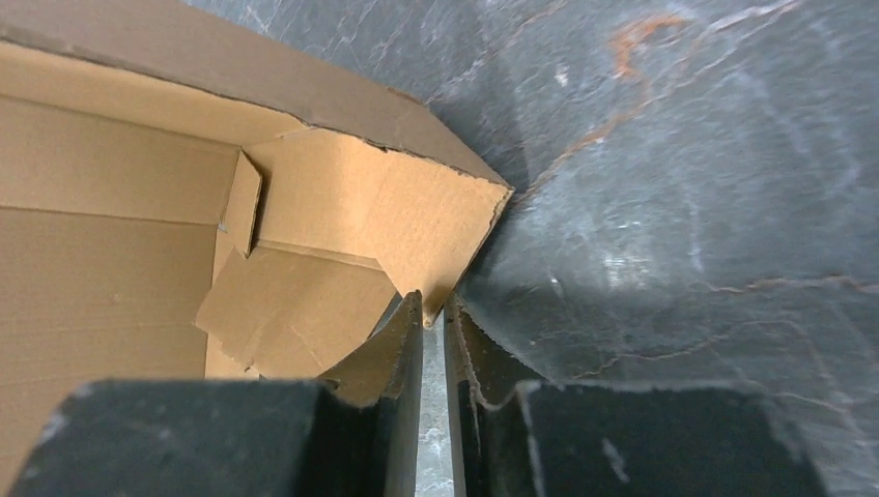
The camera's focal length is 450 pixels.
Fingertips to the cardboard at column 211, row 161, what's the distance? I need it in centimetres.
20.8
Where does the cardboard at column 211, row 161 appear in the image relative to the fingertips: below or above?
above
